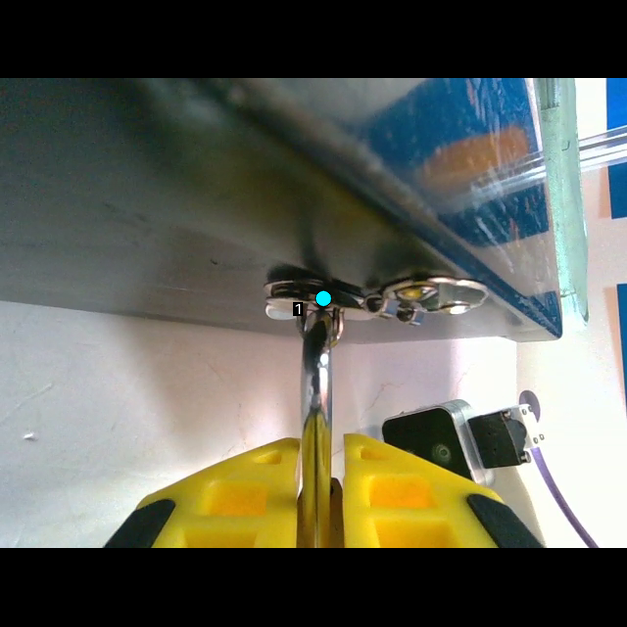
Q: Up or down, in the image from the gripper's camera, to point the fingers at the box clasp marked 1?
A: up
